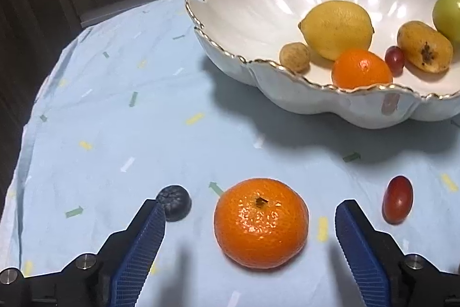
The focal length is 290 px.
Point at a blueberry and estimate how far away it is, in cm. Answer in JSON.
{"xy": [175, 200], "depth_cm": 15.8}
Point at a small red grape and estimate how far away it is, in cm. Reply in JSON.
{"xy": [399, 194], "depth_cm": 14.6}
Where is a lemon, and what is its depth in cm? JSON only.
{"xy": [336, 26], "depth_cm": 21.1}
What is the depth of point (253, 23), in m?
0.287
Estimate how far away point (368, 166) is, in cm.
17.5
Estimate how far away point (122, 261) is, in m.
0.072
